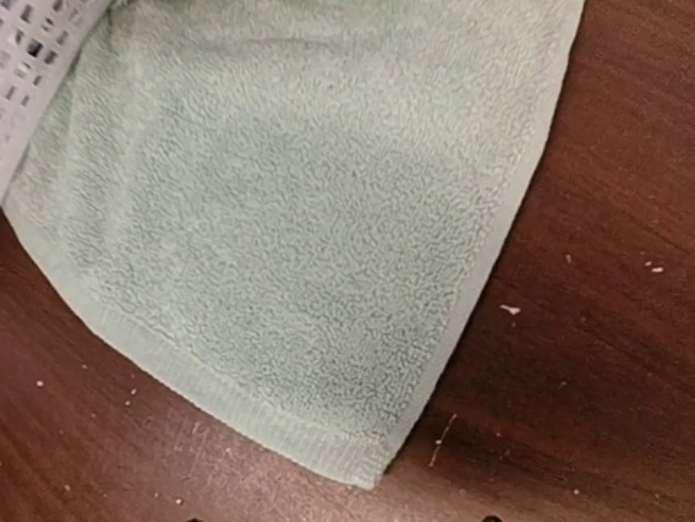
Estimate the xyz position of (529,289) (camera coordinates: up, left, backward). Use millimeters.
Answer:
(-8, -54, -138)

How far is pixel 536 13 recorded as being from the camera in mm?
138

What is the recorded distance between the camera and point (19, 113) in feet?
0.566

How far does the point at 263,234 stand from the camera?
16.2 cm

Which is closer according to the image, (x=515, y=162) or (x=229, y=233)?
(x=515, y=162)

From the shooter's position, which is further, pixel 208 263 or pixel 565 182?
pixel 208 263

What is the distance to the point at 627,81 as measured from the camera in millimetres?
137

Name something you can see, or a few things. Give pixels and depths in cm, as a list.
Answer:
- bench (616, 375): 12.7 cm

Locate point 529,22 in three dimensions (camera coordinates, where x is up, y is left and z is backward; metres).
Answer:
(0.077, -0.058, -0.137)

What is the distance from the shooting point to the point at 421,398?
13.9 centimetres

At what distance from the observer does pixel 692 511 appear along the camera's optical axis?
0.113m

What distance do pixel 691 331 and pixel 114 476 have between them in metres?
0.213

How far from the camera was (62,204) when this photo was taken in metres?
0.181

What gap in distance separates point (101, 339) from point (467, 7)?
7.00 inches

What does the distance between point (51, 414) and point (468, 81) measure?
21.0 centimetres

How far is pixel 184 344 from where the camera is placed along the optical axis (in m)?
0.164

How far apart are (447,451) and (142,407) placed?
112mm

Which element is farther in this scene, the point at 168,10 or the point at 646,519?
the point at 168,10
